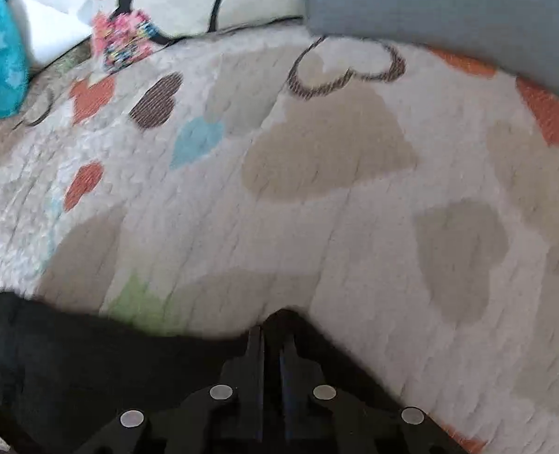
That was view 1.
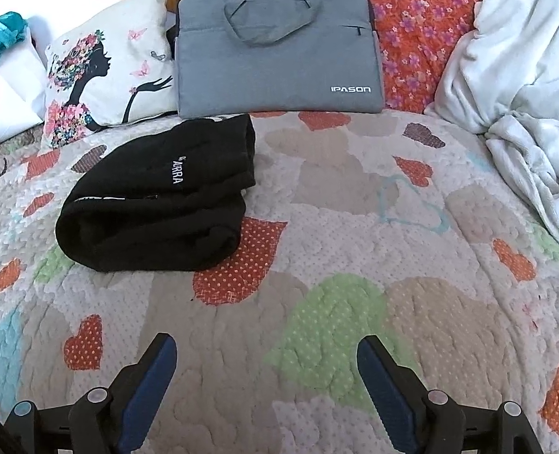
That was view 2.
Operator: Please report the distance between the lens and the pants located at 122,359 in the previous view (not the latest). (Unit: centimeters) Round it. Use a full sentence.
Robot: The distance from the camera to the pants located at 122,359 in the previous view (not the latest) is 13 centimetres.
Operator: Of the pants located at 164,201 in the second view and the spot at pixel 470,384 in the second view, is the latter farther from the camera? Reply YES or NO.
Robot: NO.
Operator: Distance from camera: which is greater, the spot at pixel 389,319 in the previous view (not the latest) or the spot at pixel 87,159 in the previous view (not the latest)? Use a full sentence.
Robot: In terms of distance to the camera, between the spot at pixel 389,319 in the previous view (not the latest) and the spot at pixel 87,159 in the previous view (not the latest) the larger belongs to the spot at pixel 87,159 in the previous view (not the latest).
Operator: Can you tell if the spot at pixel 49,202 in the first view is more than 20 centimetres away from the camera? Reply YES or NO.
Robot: YES.
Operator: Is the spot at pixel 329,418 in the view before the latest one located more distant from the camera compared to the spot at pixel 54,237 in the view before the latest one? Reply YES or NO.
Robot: NO.
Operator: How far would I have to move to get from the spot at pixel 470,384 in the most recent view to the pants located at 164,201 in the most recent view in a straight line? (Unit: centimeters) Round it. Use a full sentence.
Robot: In the real scene, the spot at pixel 470,384 in the most recent view and the pants located at 164,201 in the most recent view are separated by 25 centimetres, point to point.
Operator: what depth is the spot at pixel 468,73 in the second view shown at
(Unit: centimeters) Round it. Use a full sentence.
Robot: Relative to the camera, the spot at pixel 468,73 in the second view shown sits at a depth of 39 centimetres.
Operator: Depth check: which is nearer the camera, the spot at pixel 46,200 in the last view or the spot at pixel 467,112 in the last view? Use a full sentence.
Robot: Of the spot at pixel 46,200 in the last view and the spot at pixel 467,112 in the last view, the one in front from the camera's view is the spot at pixel 46,200 in the last view.
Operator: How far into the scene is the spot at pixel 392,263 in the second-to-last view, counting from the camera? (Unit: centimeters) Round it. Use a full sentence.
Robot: The camera sees the spot at pixel 392,263 in the second-to-last view at a depth of 14 centimetres.
